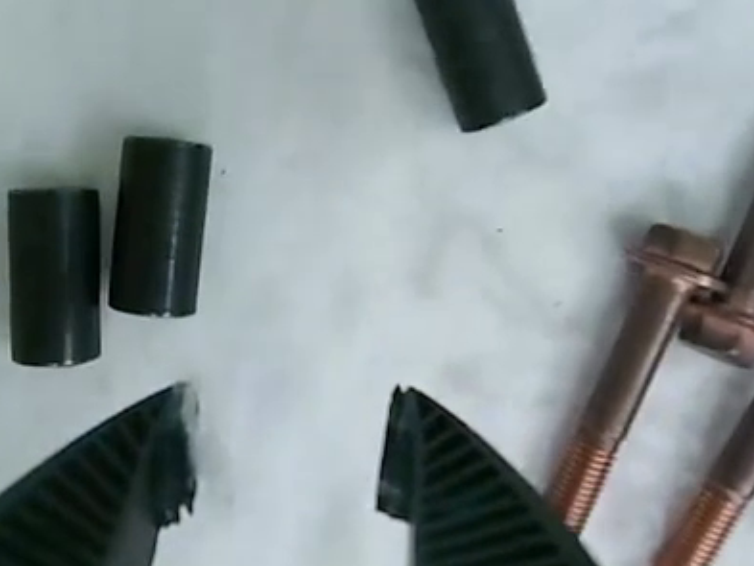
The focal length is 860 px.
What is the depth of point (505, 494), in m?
0.10
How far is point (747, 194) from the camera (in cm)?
18.9
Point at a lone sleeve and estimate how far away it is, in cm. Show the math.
Location: (476, 33)
Opposite edges: (432, 51), (521, 21)
Apparent size = √((521 − 432)² + (51 − 21)²) = 94 px
Actual size ≈ 1.7 cm
Distance from the camera = focal length × actual size ÷ apparent size = 860 × 1.7 ÷ 94 = 15.6 cm
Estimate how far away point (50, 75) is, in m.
0.17
